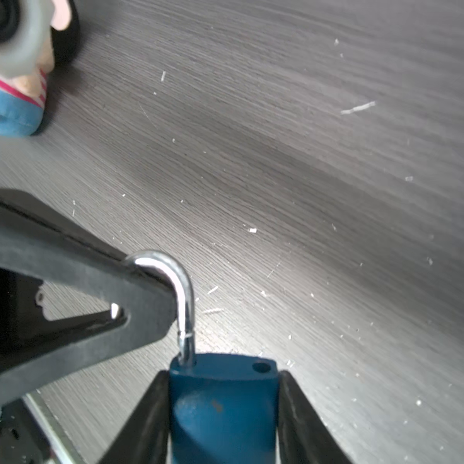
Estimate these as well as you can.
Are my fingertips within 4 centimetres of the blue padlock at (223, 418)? yes
